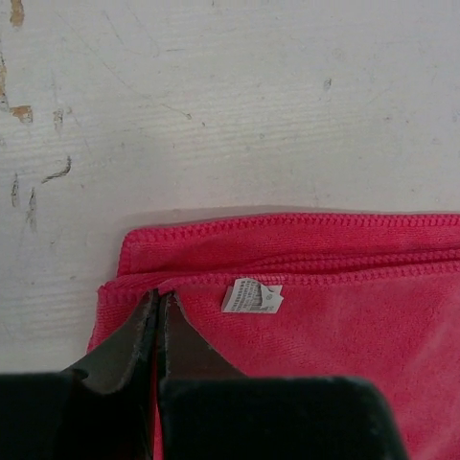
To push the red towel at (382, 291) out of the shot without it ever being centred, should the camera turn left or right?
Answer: left
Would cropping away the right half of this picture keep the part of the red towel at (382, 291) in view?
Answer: no
